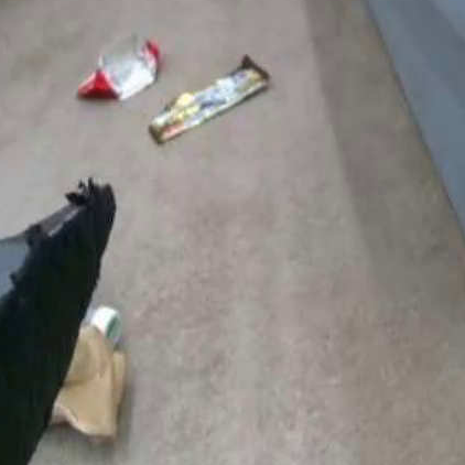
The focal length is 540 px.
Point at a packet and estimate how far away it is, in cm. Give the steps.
Pixel: (119, 69)
Opposite edges: (77, 94), (160, 57)
Size in pixels = sqrt((160 - 77)**2 + (94 - 57)**2) = 91 px
Actual size ~ 15.9 cm
Depth = focal length * actual size / size in pixels = 540 * 15.9 / 91 = 94.4 cm
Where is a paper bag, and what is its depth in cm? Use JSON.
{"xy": [89, 382], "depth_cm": 49.4}
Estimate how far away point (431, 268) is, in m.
0.60
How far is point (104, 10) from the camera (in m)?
1.27
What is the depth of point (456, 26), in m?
0.52
